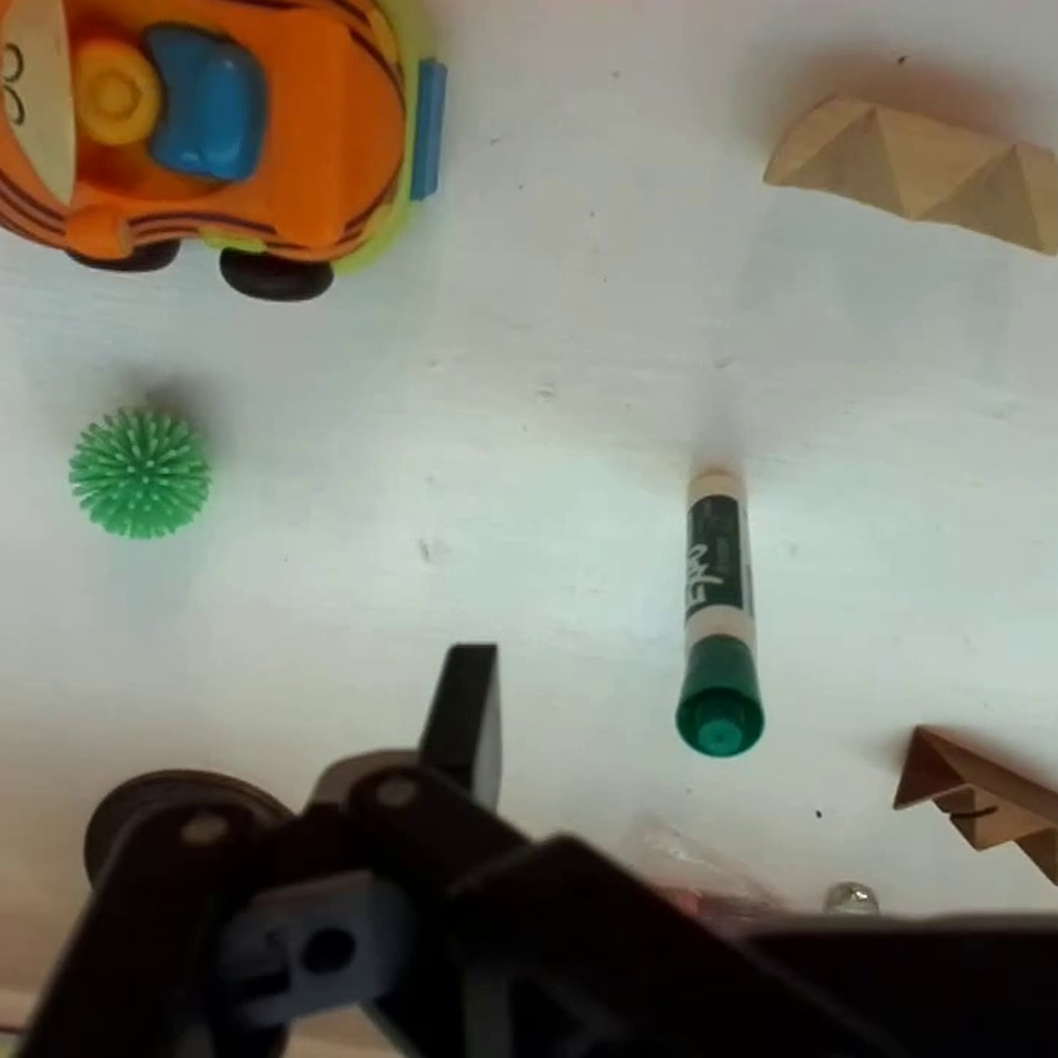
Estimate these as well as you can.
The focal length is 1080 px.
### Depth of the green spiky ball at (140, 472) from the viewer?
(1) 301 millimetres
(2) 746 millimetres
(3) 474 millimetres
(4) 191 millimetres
1

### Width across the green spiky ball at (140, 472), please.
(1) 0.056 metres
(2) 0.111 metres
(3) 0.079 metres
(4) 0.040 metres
4

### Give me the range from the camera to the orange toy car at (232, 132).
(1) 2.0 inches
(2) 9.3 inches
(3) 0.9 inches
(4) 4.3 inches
2

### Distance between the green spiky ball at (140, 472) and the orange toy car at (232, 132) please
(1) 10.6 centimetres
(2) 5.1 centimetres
1

